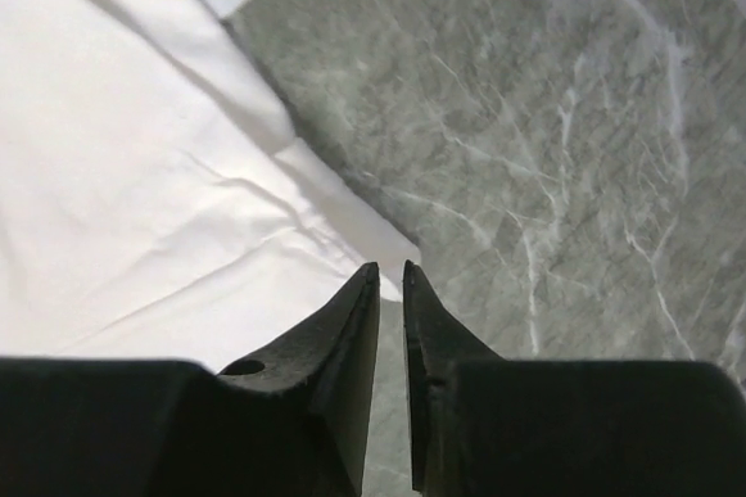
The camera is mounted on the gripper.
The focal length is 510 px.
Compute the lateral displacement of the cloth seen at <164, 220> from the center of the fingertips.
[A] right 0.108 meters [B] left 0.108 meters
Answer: B
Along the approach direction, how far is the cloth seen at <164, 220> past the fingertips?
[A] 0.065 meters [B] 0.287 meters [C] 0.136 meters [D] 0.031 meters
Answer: A
